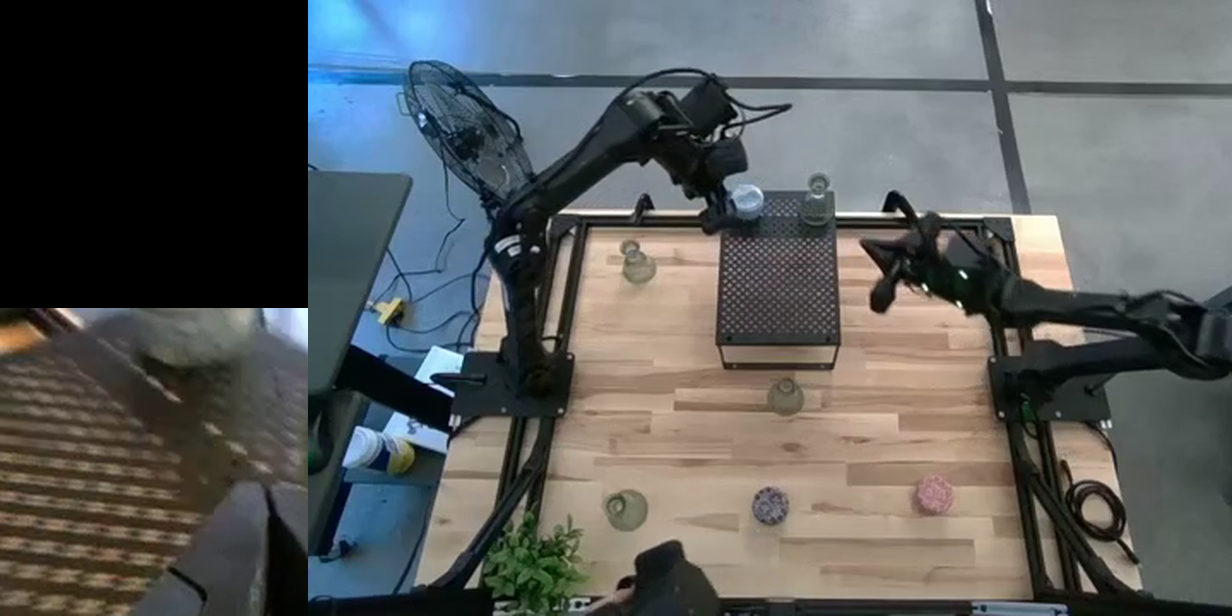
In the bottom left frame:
As far as I can tell, the point at (267, 376) is 315 millimeters from the camera.
The distance of the point at (15, 505) from the stand seen at (76, 493) is about 22 millimeters.
The difference in camera distance, the point at (82, 411) minus the point at (15, 505), is 50 millimeters.
The stand seen at (76, 493) has a depth from the camera of 251 millimeters.
In camera coordinates, the point at (218, 610) has a depth of 66 millimeters.
A straight line from the point at (120, 485) to the point at (107, 526) would be 22 millimeters long.
As far as I can tell, the point at (107, 526) is 236 millimeters from the camera.
